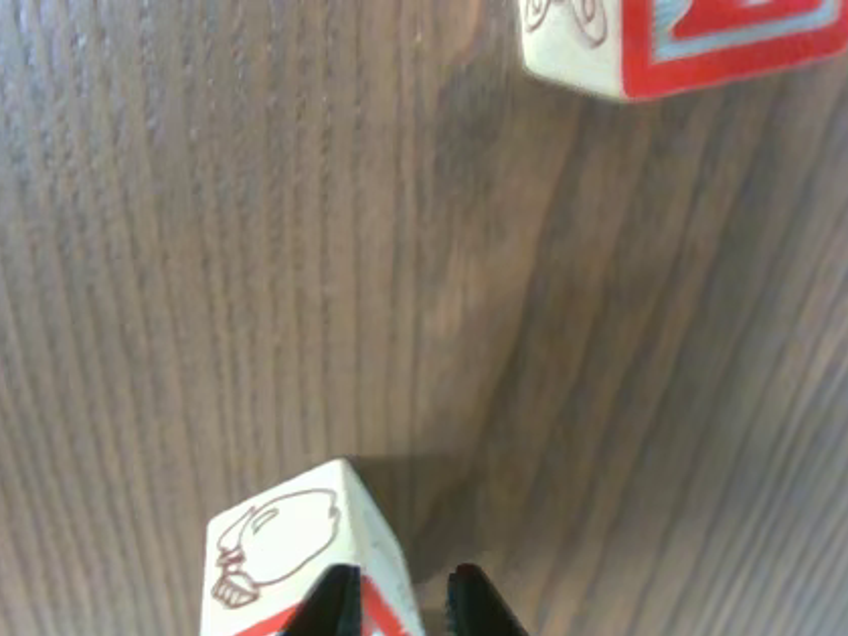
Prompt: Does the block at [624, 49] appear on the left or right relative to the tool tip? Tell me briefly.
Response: Should be right.

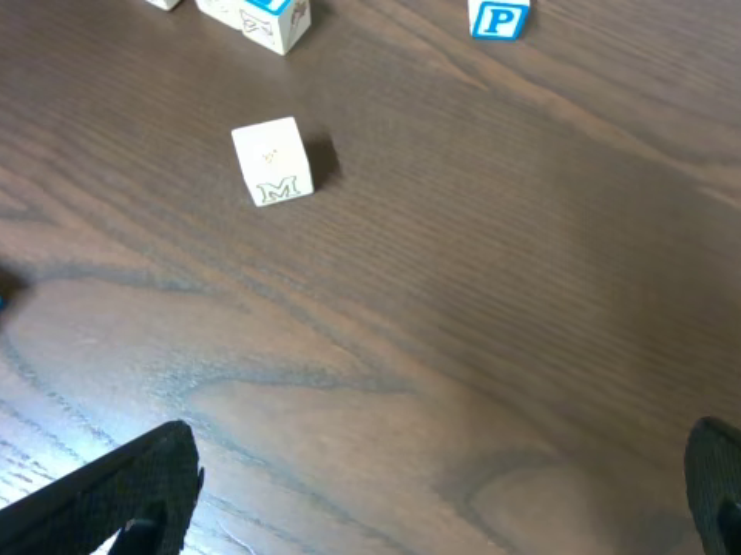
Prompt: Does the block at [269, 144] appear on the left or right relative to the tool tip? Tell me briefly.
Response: Should be left.

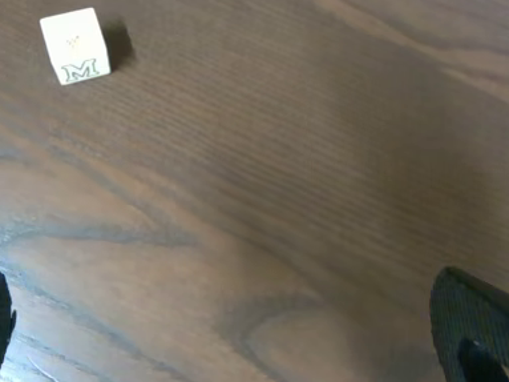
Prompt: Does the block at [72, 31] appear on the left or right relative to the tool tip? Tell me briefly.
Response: Should be left.

